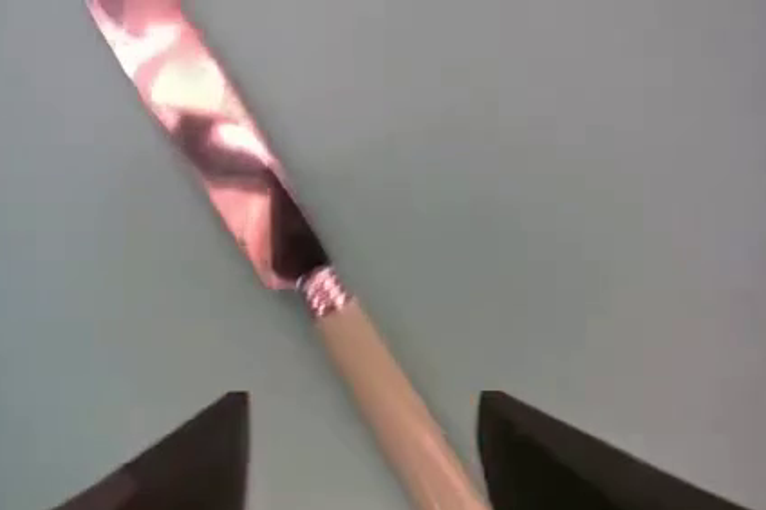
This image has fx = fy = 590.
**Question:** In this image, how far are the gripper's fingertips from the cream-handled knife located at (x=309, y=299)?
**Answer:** 48 mm

